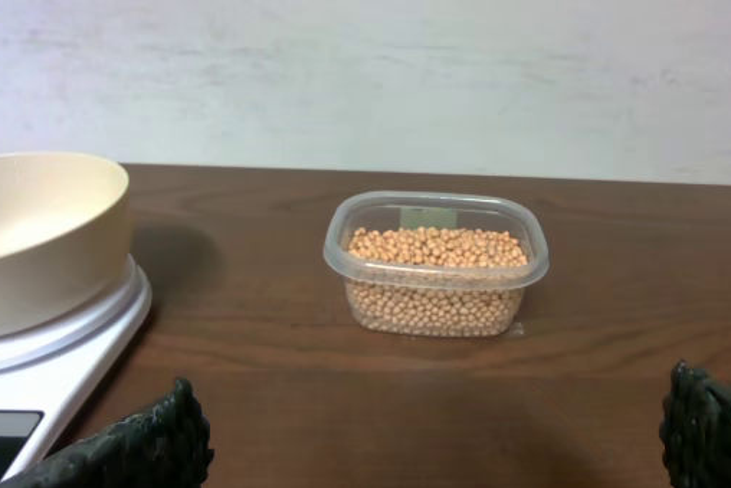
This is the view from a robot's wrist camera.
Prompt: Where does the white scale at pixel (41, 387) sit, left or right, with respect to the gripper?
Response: left

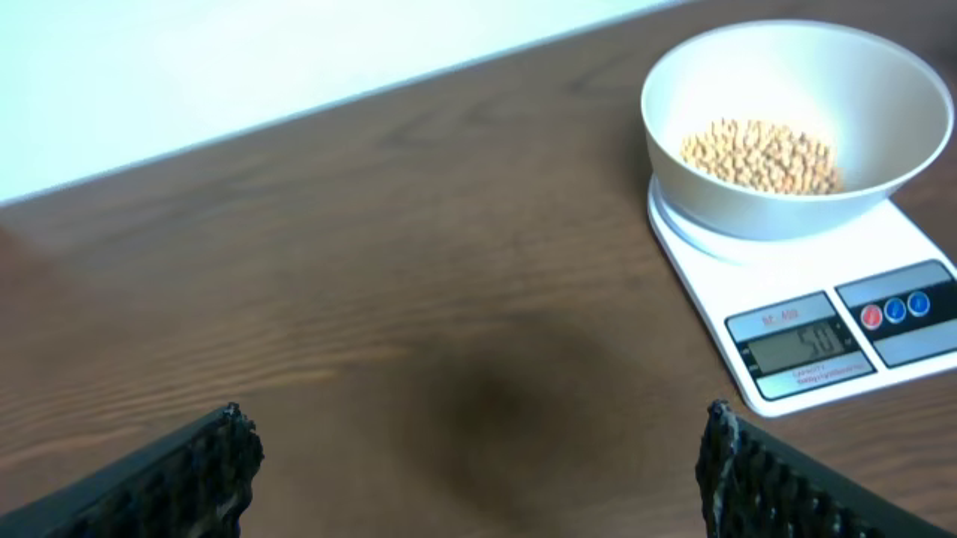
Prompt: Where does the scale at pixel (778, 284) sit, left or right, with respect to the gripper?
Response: right

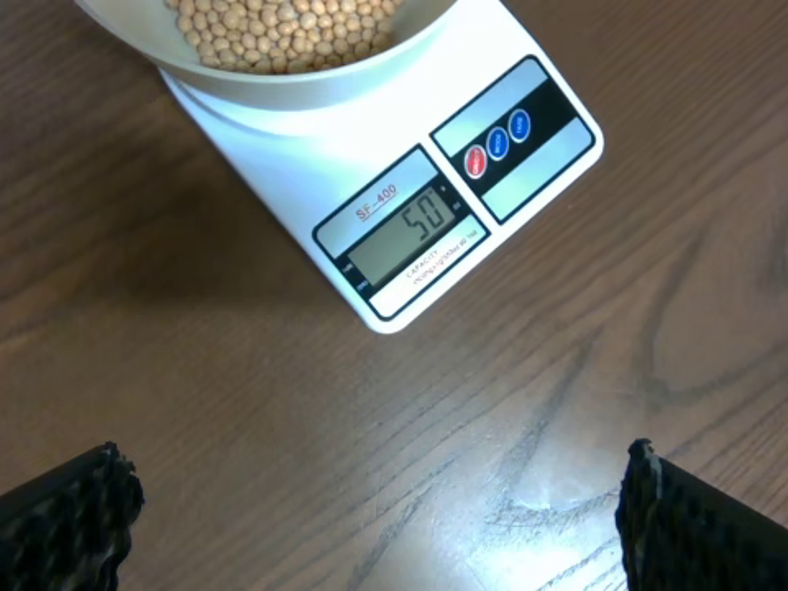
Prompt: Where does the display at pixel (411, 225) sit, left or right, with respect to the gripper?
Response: right

